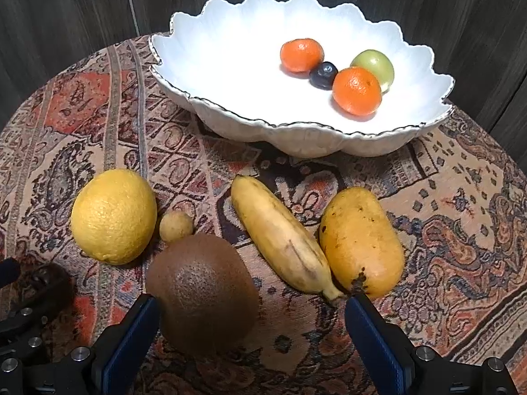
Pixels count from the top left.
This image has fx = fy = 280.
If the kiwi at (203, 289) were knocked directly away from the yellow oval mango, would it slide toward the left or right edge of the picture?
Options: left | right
left
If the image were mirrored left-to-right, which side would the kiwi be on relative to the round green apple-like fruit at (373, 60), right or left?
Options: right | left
right
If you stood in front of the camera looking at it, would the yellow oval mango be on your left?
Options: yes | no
yes
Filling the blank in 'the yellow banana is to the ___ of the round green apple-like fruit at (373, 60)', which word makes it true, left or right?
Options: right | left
left
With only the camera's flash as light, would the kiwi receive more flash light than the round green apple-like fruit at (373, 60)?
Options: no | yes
yes
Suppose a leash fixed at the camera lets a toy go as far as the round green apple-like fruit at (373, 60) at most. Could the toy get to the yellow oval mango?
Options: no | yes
yes
